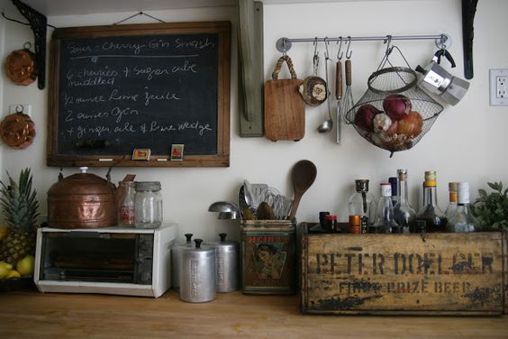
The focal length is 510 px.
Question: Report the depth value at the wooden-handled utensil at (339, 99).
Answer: 1.41m

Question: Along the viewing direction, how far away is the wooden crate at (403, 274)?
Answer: 1.16m

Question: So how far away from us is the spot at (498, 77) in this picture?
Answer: 1.39m

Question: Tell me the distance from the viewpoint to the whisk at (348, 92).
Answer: 1.41m

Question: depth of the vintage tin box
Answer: 1.30m

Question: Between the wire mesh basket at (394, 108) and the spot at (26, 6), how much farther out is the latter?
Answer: 0.23m

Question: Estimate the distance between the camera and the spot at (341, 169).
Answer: 1.42m

